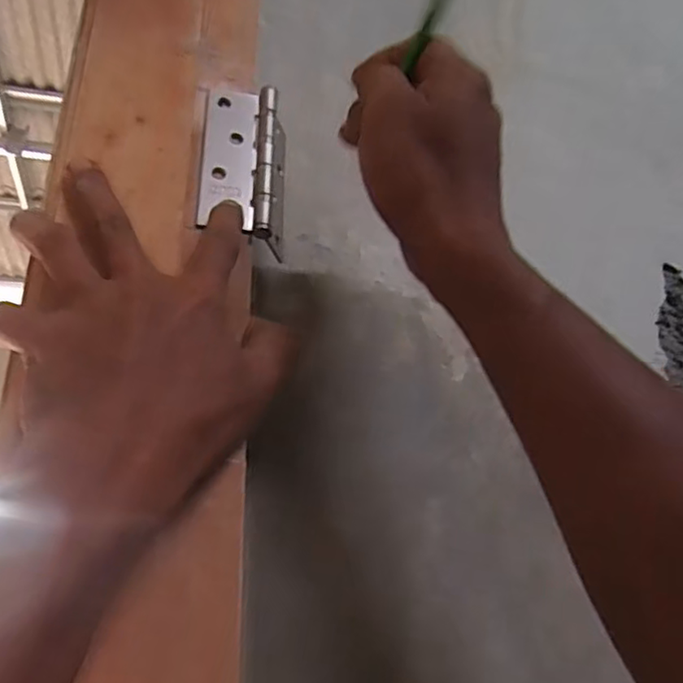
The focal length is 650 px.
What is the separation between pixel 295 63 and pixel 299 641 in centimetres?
39.8

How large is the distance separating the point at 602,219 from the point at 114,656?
45.2 centimetres

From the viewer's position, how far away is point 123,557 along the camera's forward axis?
0.704ft

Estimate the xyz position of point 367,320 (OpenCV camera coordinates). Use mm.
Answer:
(17, -13, 407)

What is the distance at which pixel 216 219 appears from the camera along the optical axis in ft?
1.078

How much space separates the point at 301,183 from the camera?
453 millimetres

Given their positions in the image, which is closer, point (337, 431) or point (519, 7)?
point (337, 431)

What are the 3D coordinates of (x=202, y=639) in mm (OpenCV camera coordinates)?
(-57, 122, 265)

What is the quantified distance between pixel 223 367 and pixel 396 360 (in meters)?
0.140

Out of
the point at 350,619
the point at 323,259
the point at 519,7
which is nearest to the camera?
the point at 350,619

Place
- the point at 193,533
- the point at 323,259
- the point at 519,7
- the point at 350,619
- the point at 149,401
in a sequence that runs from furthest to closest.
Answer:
1. the point at 519,7
2. the point at 323,259
3. the point at 350,619
4. the point at 193,533
5. the point at 149,401

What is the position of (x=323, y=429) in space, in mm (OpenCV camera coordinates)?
(-10, 50, 371)

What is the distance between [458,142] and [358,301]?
0.153 m

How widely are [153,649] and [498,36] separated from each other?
55.3 cm

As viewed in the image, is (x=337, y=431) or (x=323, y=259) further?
(x=323, y=259)

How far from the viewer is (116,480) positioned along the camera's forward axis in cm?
22.4

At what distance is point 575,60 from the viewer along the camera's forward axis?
583 mm

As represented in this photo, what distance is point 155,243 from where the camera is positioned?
331 mm

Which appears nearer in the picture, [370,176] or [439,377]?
[370,176]

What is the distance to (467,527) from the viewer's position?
1.188 feet

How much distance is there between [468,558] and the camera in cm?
35.6

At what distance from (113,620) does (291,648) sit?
0.344 ft

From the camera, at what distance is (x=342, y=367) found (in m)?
0.388
